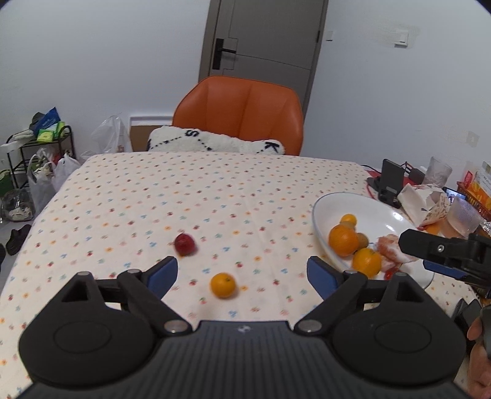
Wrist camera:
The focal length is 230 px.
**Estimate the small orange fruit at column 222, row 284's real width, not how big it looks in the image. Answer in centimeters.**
Something like 2.5 centimeters.

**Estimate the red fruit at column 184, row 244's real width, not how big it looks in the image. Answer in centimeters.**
Something like 2.2 centimeters.

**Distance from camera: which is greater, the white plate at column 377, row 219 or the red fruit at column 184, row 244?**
The white plate is farther.

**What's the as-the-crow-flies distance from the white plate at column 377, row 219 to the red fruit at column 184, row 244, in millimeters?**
Somewhere around 308 millimeters.

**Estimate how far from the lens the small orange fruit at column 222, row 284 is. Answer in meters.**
That's 0.205 meters.

